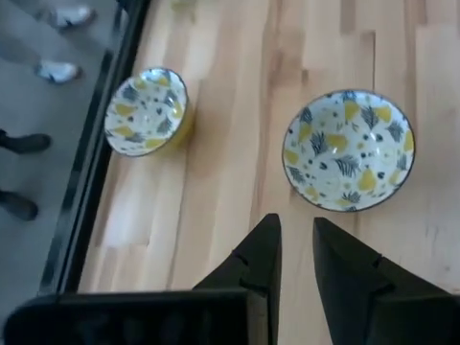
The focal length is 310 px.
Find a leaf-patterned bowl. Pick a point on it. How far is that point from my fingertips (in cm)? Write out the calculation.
Where the fingertips would meet: pixel (299, 229), depth ~ 11.0 cm
Leaf-patterned bowl: pixel (348, 143), depth ~ 33.4 cm
Forward = object depth - fingertip depth = 33.4 - 11.0 = 22.4 cm
Right of the fingertips ~ 7.3 cm
Down from the fingertips ~ -5.4 cm
Distance = sqrt(forward**2 + right**2 + down**2) = sqrt(22.4**2 + 7.3**2 + (-5.4)**2) = 24.2 cm
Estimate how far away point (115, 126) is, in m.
0.400
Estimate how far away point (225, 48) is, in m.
0.437
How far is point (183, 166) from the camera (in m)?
0.405
